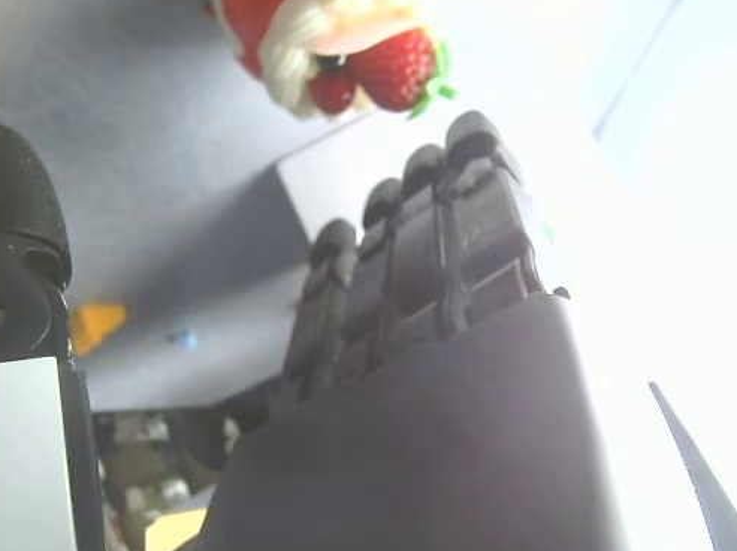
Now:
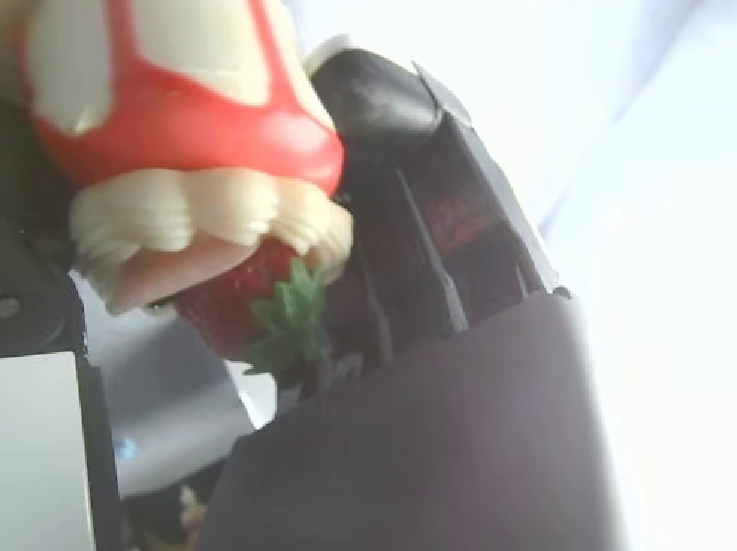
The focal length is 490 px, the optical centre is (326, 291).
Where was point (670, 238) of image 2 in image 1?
[725, 120]
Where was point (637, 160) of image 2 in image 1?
[696, 40]
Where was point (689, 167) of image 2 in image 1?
out of view
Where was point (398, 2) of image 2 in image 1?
out of view
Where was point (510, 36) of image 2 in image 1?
out of view
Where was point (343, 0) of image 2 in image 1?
out of view
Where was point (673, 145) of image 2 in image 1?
[733, 18]
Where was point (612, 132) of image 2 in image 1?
[671, 12]
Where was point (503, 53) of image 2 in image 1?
out of view
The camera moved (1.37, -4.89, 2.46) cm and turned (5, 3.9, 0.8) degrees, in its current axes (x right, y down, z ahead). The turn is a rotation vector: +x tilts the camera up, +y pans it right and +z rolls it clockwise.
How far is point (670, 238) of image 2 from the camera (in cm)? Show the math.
In image 1: (725, 120)
Lens distortion: small
Without the rotation = (725, 120) rotated by (-5, -3.9, -0.8) degrees = (661, 169)
Disparity in y = 169 - 238 = -69 px
Pixels from centre = 169 - 291 = -122 px
Depth = (focal length × move down - pixels from centre × move ahead) / disparity = (490 × (-4.89) - (-122) × 2.46) / (-69) = (-2396.1 - (-300.12)) / (-69) = -2095.98 / (-69) = 30.4 cm
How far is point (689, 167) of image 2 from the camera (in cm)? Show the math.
In image 1: out of view, so can't triangulate
Depth by eye ≈ 25.8 cm
